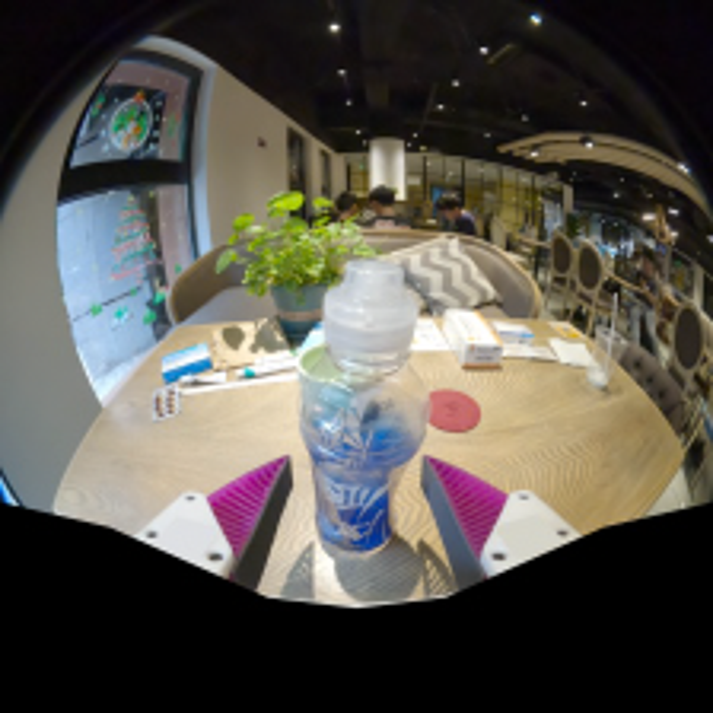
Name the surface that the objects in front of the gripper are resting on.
A light wooden table
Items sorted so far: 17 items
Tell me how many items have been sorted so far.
17 items
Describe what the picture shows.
A wide-angle view shows an open gripper with purple-lined jaws in front of a clear and blue bottle on a wooden table, with a green plant, small boxes and a red disc nearby and people seated in the background.
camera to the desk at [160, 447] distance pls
0.30 m
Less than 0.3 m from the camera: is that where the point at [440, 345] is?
no
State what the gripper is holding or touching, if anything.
The gripper doesn't appear to be holding anything; its open jaws are on either side of a bottle.
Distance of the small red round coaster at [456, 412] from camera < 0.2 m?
no
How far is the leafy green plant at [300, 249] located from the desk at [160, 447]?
0.41 m
